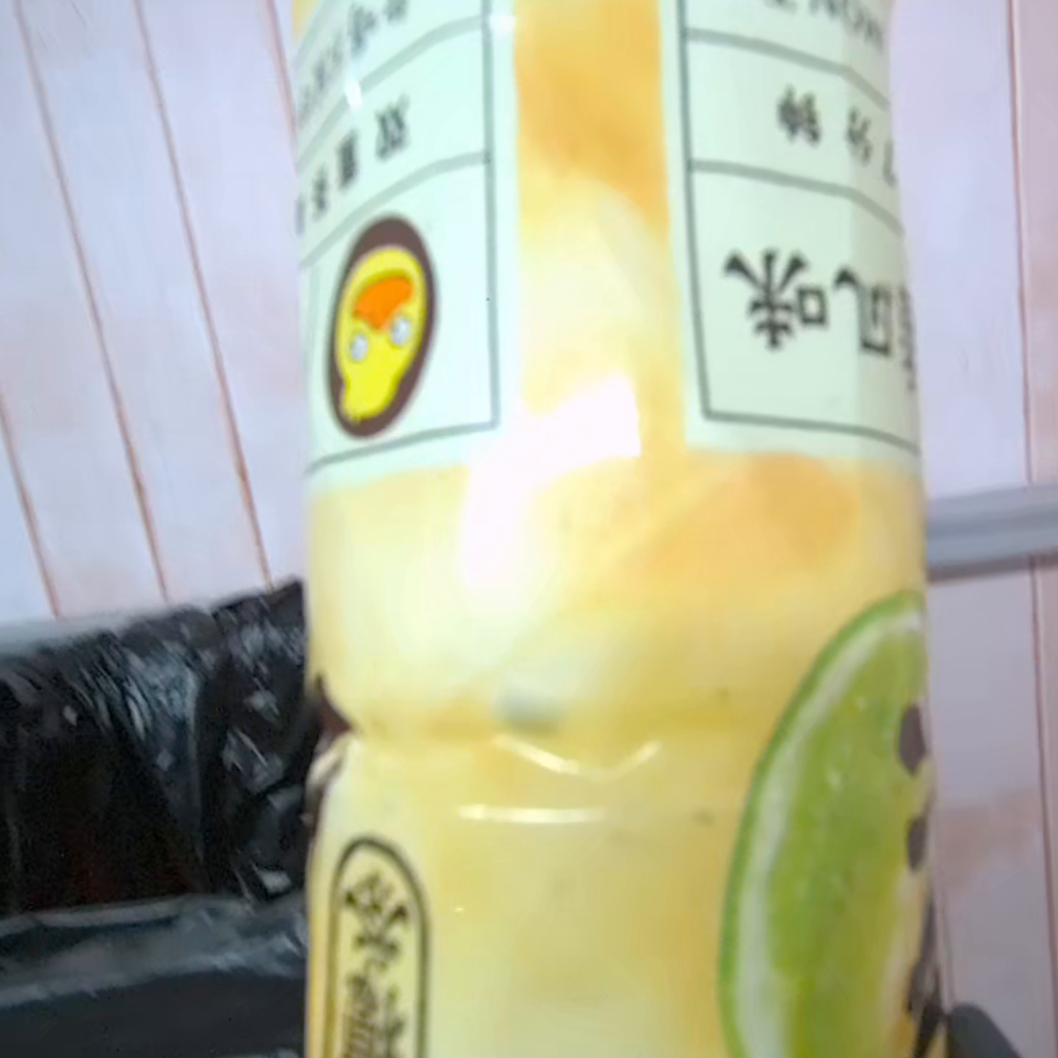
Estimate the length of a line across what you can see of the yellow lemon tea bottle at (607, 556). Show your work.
Real size ≈ 4.8 cm
Edge pixels: (311, 559), (922, 553)
Size in the image = √((922 - 311)² + (559 - 553)²) = 611 px
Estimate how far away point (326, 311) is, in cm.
7.1
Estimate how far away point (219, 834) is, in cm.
47.3
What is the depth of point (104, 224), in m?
0.528
